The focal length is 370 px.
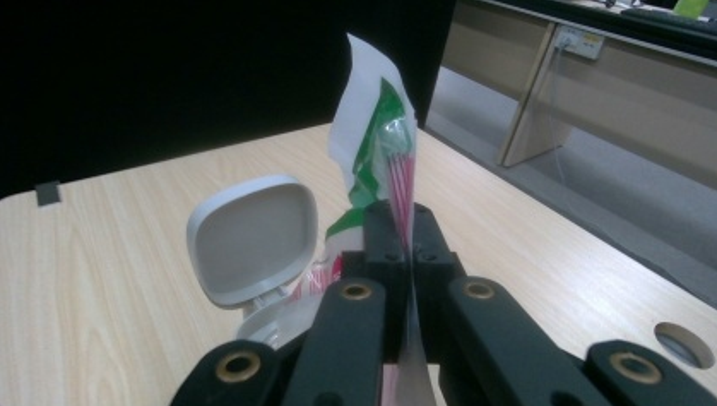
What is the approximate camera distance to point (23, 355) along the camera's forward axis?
0.288 meters

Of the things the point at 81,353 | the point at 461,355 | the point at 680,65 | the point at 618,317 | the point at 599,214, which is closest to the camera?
the point at 461,355

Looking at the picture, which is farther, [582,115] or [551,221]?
[582,115]

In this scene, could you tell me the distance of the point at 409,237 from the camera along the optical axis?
0.297 ft

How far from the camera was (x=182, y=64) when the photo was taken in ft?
2.042

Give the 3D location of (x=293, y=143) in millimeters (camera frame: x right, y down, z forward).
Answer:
(-102, -94, 583)

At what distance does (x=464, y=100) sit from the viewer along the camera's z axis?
89.77 inches

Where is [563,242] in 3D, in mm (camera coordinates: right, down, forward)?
(257, 49, 463)

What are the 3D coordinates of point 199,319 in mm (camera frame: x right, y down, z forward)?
(-141, 103, 327)

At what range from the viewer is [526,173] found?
1827 mm

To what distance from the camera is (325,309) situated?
6.6cm

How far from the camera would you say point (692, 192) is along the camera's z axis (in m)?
1.861

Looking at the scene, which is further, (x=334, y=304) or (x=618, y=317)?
(x=618, y=317)

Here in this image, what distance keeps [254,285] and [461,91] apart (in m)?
2.355

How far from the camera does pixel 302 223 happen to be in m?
0.227

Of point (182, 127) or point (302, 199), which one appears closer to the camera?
point (302, 199)

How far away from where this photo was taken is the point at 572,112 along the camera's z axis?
1.482 m

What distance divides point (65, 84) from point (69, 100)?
23 mm

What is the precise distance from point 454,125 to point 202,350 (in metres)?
2.007

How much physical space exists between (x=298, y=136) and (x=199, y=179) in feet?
0.580

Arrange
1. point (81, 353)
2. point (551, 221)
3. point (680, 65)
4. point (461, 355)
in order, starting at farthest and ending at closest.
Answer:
point (680, 65) > point (551, 221) > point (81, 353) > point (461, 355)

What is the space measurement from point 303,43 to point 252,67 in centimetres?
12.2

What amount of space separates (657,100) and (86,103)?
160.9 centimetres
